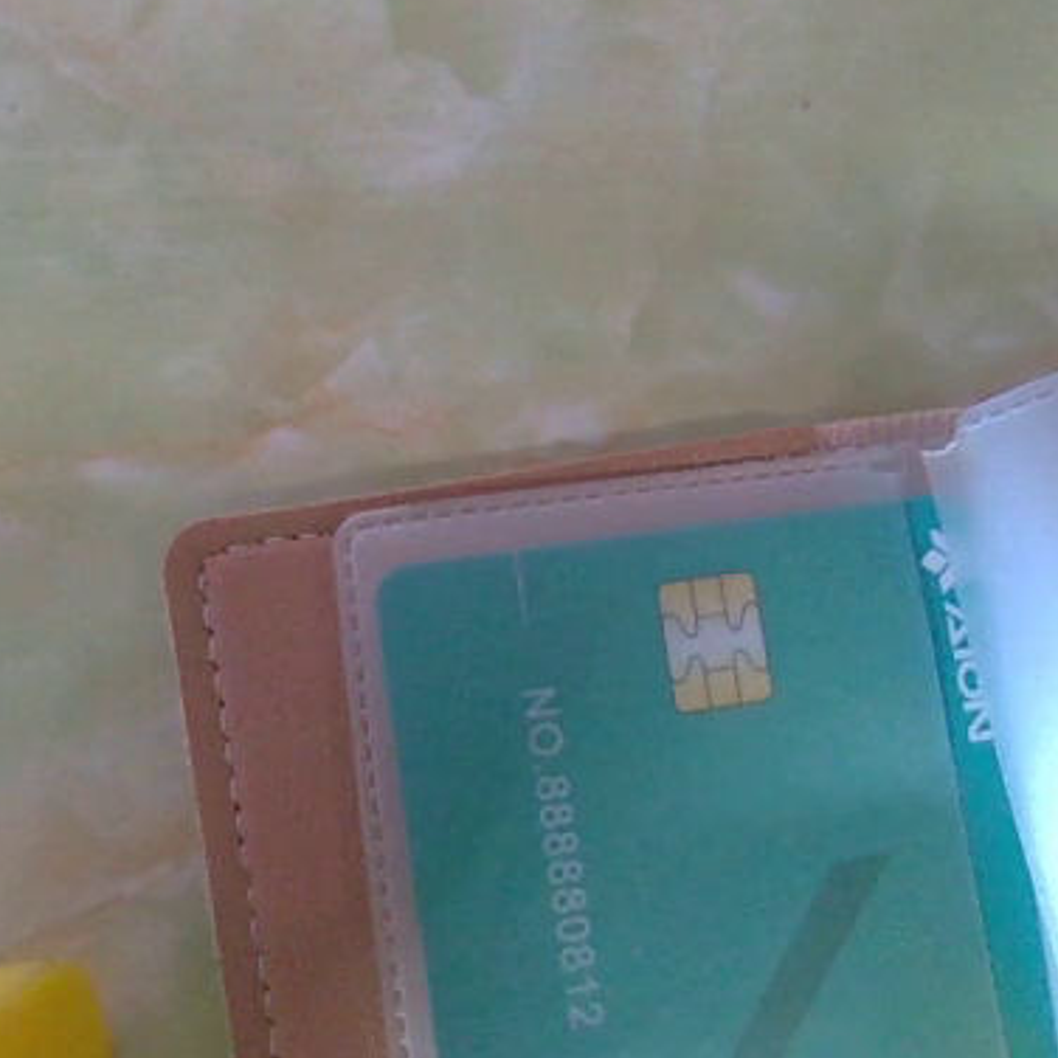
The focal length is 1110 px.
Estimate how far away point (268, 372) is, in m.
0.106
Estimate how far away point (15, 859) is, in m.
0.097
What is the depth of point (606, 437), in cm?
10.6
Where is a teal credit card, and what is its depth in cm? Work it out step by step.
Pixel: (716, 1031)
Edges: (422, 958), (975, 890)
Size in pixels = sqrt((975 - 422)**2 + (958 - 890)**2) = 557 px
True size ~ 4.7 cm
Depth = focal length * true size / size in pixels = 1110 * 4.7 / 557 = 9.4 cm
